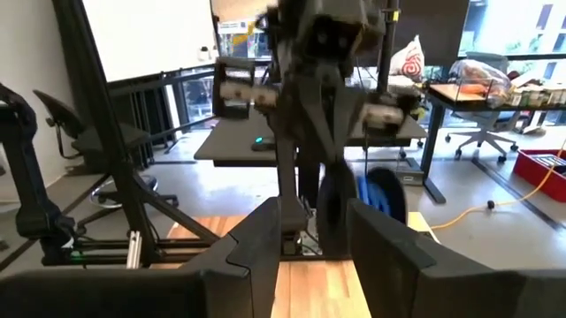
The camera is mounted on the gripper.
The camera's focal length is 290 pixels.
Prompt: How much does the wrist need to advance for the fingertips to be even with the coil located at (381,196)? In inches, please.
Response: 2.8 inches from the fingertips.

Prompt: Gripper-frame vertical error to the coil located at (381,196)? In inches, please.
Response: It's 1.3 inches down.

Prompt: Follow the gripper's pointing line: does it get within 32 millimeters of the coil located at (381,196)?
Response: no

